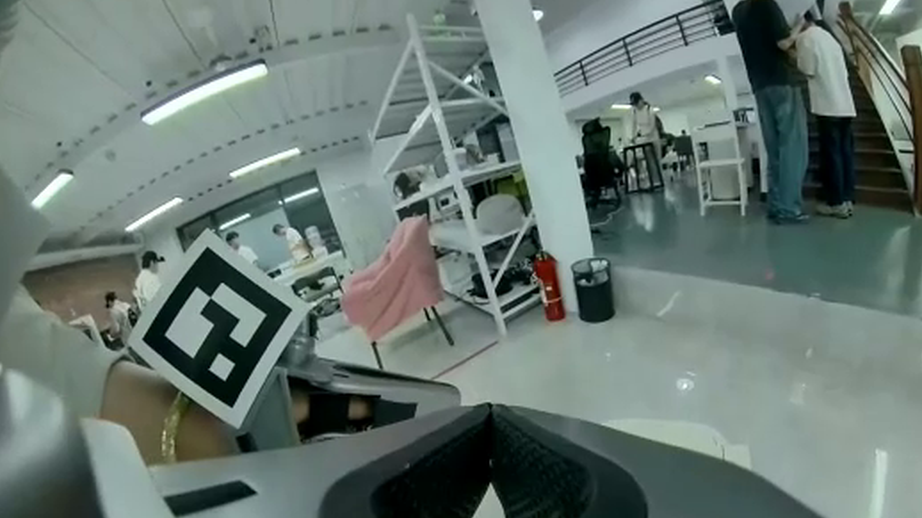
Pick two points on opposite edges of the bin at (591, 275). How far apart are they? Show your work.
Actual size ≈ 37.5 cm
Opposite edges: (590, 258), (595, 320)
Apparent size = √((595 - 590)² + (320 - 258)²) = 62 px
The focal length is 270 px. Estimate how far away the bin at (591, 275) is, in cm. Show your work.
Depth = focal length × actual size / apparent size = 270 × 37.5 / 62 = 163.3 cm
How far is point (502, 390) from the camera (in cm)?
122.3
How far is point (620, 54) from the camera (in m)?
5.134
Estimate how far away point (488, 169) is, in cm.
148.7
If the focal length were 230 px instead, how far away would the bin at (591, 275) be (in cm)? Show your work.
Depth = focal length × actual size / apparent size = 230 × 37.5 / 62 = 139.1 cm
